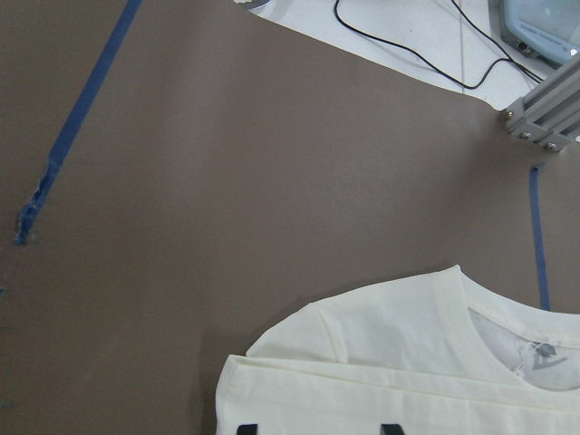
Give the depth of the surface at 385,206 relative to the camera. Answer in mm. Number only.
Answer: 346
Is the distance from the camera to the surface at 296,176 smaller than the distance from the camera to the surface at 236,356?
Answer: no
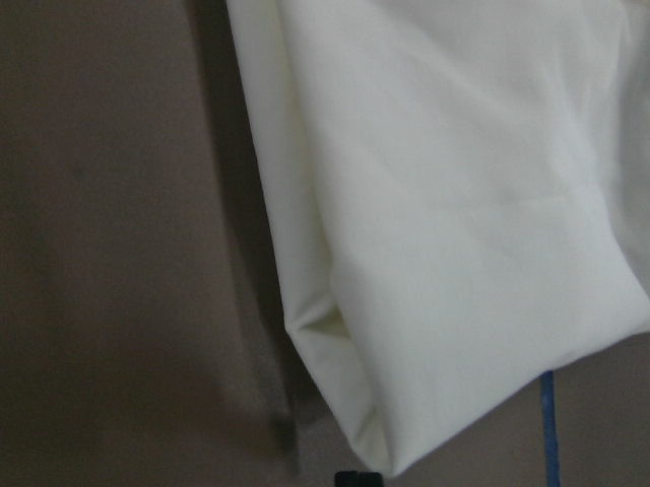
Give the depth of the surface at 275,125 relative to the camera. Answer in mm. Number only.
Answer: 160
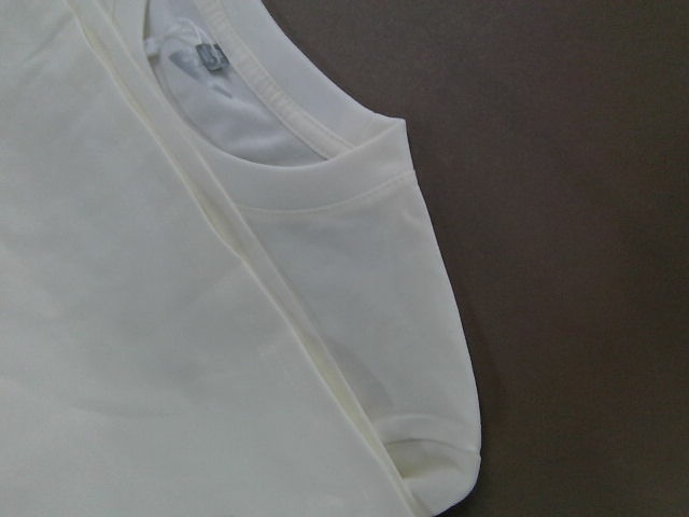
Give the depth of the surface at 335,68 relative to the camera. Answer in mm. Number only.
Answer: 221
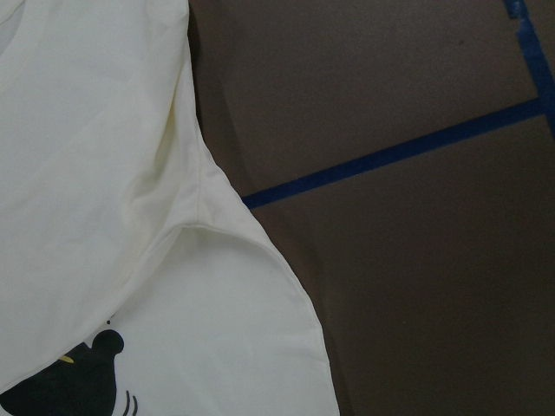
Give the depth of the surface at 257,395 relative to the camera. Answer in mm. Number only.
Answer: 270
